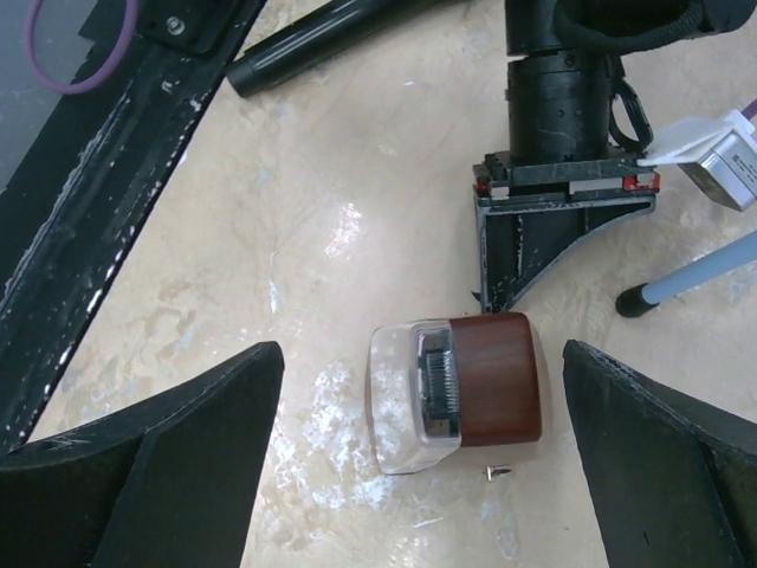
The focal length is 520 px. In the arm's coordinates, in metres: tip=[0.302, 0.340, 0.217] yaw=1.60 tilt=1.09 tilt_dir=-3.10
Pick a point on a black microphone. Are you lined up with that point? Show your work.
Black microphone: pixel (332, 36)
Where the gripper would land if lowered vertically: (431, 411)
Error right in the image ≈ -0.072 m
Error up in the image ≈ 0.274 m
Image right, in the arm's axes = (cos(yaw), sin(yaw)) = (cos(1.60), sin(1.60)) = (-0.029, 1.000)
Image up, in the arm's axes = (-sin(yaw), cos(yaw)) = (-1.000, -0.029)
Move = error right · image right + error up · image up = -0.072 · (-0.029, 1.000) + 0.274 · (-1.000, -0.029) = (-0.272, -0.080) m
New position = tip + move = (0.302, 0.340) + (-0.272, -0.080) = (0.030, 0.260) m
Length of the move = √((-0.272)² + (-0.080)²) = 0.284 m
Lined up (within 0.02 m)? 0.284 ≥ 0.02, so no
